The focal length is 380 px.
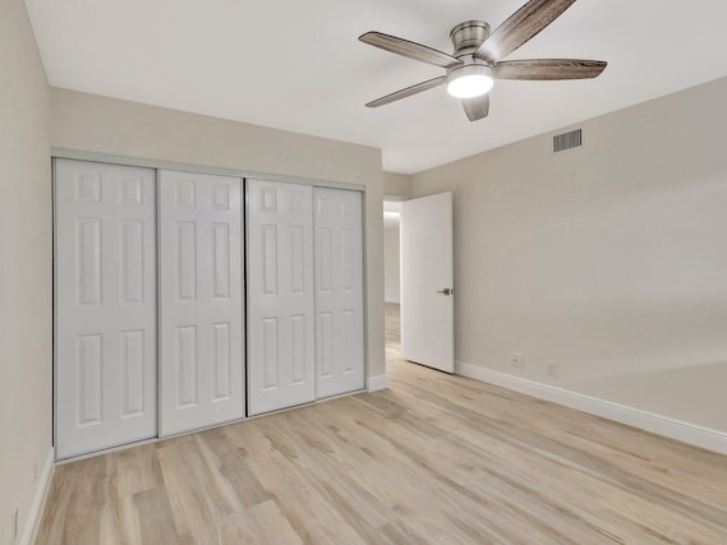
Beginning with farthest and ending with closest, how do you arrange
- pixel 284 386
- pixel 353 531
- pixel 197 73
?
pixel 284 386, pixel 197 73, pixel 353 531

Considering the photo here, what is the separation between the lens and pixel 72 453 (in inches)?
99.1

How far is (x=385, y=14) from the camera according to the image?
6.01 ft

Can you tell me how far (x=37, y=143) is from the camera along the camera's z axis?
2066 mm

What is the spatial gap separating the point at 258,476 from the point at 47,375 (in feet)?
4.79

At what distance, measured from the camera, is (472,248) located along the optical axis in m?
4.37

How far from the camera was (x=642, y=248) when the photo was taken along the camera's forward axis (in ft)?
9.82

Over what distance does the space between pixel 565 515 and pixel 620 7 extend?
8.36 feet

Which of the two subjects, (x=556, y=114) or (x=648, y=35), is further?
(x=556, y=114)

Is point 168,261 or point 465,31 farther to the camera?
point 168,261

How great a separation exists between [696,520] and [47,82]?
4504 millimetres

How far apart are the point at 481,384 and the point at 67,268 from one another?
3.84 meters

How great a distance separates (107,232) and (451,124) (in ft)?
9.40

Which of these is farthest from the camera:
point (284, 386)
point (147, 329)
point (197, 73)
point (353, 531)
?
point (284, 386)

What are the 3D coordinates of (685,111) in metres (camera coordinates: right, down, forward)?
(2.33, -1.17, 2.75)

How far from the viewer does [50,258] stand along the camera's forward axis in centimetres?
239

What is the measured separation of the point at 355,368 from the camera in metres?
3.85

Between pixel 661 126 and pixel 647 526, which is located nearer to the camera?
pixel 647 526

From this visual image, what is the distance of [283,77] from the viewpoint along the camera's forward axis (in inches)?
95.4

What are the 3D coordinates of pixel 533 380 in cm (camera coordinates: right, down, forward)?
(168, 108, 374)

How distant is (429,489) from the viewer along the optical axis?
219 cm

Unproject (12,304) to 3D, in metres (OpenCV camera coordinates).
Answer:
(-1.44, 0.13, 1.52)

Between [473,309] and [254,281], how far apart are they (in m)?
2.50
